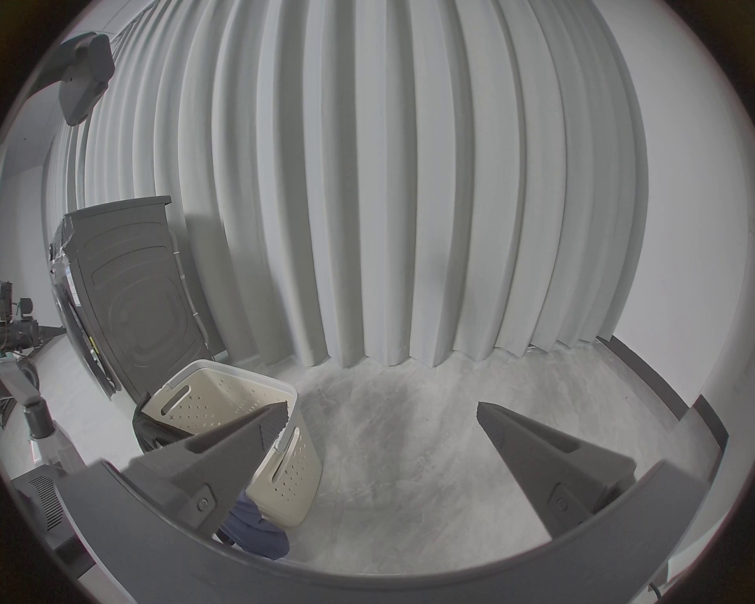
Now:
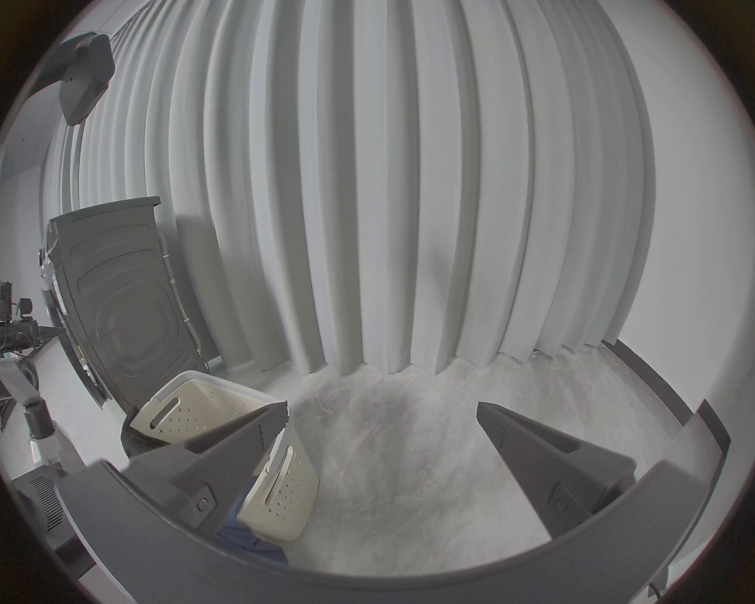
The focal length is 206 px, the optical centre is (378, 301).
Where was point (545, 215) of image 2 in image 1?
[537, 215]
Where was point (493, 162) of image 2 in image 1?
[487, 165]
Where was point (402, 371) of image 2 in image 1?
[402, 364]
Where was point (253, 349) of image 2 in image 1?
[259, 343]
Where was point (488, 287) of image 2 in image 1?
[483, 284]
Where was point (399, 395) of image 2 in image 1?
[399, 386]
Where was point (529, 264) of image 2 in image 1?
[522, 262]
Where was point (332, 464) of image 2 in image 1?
[334, 451]
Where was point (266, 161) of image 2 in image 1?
[274, 164]
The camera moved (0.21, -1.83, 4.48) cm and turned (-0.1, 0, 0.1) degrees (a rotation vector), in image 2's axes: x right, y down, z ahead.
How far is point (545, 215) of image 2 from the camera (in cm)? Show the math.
Match in image 1: (537, 215)
Lens distortion: too large to triangulate
Depth by eye ≈ 59.6 cm
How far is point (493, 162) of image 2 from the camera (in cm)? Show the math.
Match in image 1: (487, 165)
Lens distortion: too large to triangulate
Depth by eye ≈ 55.0 cm
